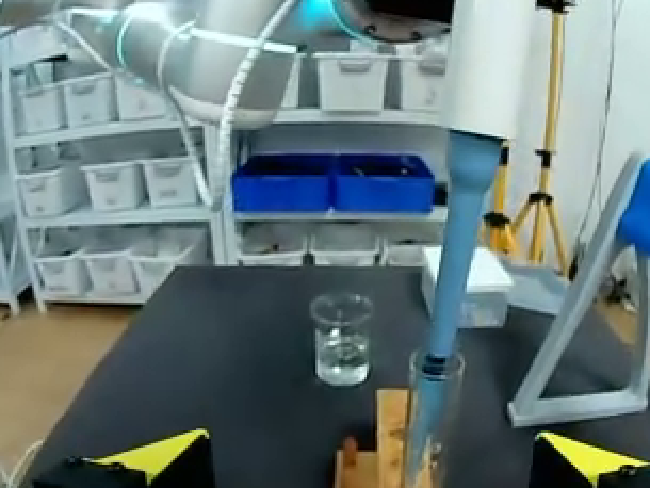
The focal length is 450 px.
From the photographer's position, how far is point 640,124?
2.148 meters

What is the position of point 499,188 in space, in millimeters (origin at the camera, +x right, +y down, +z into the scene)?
(712, -238, 1747)

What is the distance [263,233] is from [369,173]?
0.596 metres

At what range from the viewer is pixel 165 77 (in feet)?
1.360

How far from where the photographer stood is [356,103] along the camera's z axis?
5.656ft

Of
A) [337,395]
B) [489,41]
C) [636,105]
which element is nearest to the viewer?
[489,41]

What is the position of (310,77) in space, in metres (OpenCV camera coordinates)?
(-0.078, -0.735, 1.900)

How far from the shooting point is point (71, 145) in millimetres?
2342

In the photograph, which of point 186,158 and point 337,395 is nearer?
point 337,395

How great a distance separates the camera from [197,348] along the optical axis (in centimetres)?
54.1

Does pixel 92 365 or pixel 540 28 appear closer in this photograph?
pixel 92 365

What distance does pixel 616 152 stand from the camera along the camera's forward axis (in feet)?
7.283

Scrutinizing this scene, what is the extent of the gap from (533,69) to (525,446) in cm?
225.5

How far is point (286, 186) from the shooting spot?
1837 millimetres

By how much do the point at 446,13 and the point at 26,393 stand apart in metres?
2.042

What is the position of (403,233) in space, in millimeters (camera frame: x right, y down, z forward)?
(404, -57, 2295)

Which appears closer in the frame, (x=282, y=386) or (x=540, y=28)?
(x=282, y=386)

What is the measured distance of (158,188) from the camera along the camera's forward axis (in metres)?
1.999

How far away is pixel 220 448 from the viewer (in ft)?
1.241

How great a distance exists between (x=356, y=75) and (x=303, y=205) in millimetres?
575

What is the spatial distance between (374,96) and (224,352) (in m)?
1.409

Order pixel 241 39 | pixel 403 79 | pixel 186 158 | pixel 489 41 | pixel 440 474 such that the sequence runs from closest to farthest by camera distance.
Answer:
pixel 489 41 → pixel 440 474 → pixel 241 39 → pixel 403 79 → pixel 186 158

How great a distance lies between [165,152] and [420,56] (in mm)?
1439
